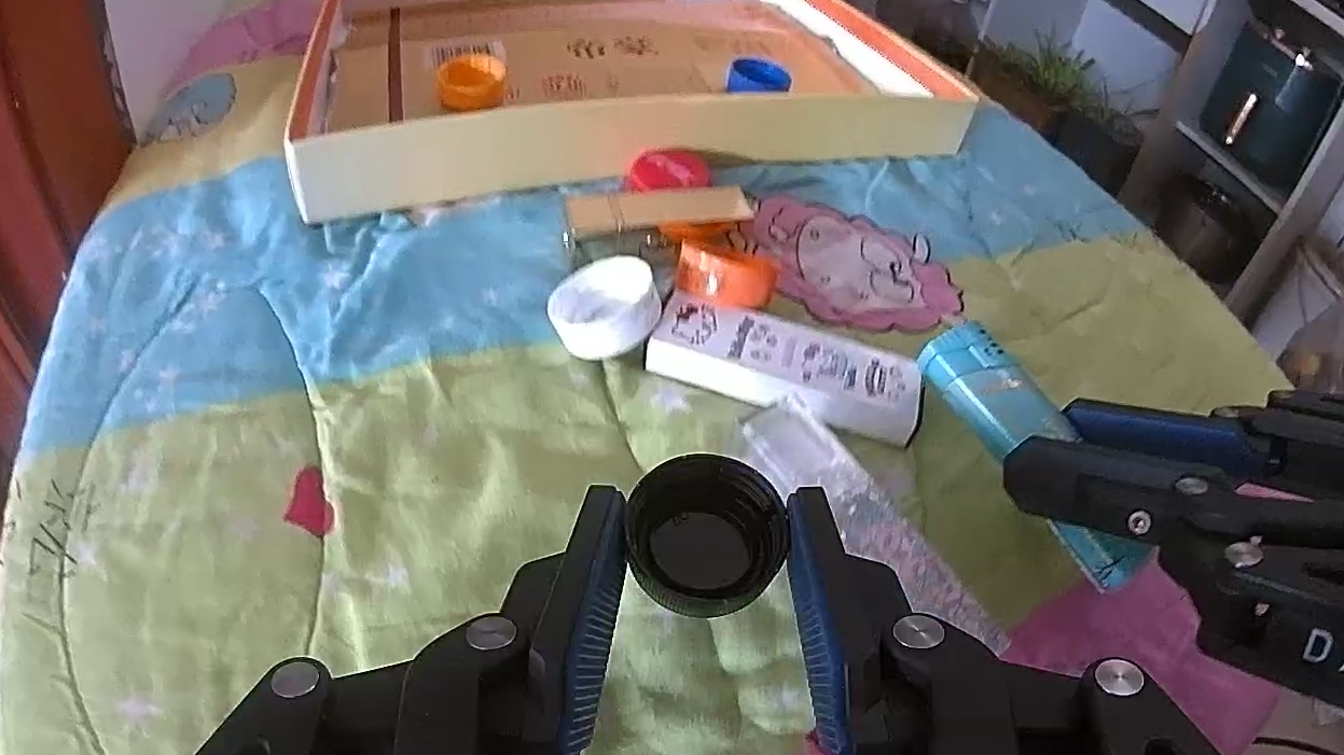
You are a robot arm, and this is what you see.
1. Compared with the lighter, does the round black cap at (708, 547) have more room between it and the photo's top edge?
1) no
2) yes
2
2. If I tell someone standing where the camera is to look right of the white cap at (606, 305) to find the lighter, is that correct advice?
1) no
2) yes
2
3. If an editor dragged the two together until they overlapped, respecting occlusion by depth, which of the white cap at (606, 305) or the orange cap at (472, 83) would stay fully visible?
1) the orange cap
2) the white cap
2
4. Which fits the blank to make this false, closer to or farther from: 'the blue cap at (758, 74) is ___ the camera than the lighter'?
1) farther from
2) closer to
2
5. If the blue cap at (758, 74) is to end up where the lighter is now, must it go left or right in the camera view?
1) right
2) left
1
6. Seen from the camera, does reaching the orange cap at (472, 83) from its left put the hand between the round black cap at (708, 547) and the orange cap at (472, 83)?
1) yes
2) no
2
